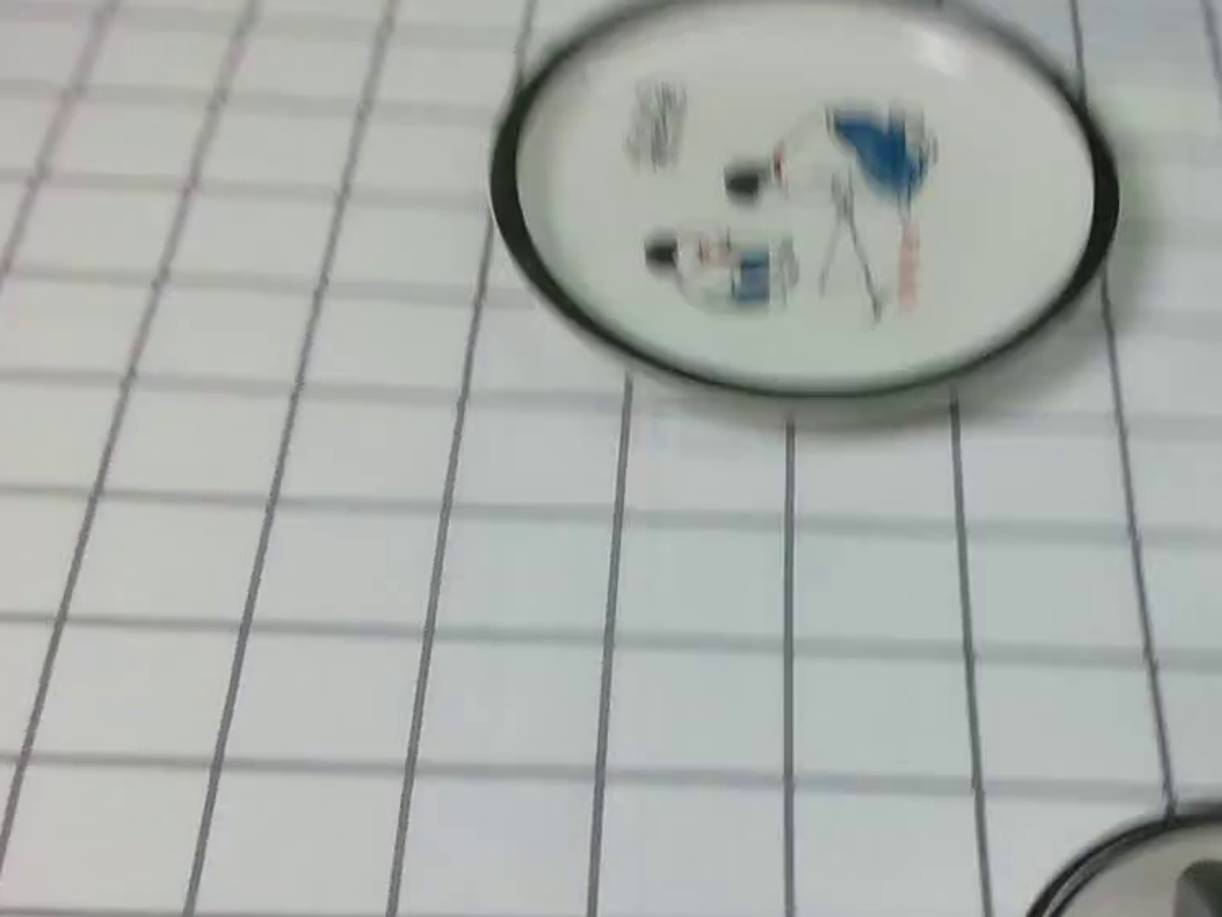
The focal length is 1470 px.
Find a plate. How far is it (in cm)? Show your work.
Pixel: (809, 180)
Endpoints: (490, 184), (1117, 207)
Size in pixels = sqrt((1117 - 490)**2 + (207 - 184)**2) = 627 px
Physical size ~ 18.9 cm
Depth = focal length * physical size / size in pixels = 1470 * 18.9 / 627 = 44.3 cm
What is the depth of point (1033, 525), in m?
0.414
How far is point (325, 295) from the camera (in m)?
0.446
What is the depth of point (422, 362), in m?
0.434
